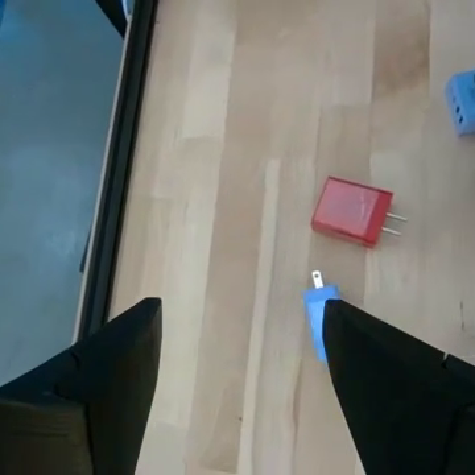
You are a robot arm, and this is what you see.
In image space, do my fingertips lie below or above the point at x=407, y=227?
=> below
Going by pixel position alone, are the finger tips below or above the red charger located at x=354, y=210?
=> below
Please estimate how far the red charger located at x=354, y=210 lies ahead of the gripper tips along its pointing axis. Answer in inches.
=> approximately 9.7 in
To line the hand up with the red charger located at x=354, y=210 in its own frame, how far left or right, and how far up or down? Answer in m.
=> right by 0.116 m; down by 0.041 m
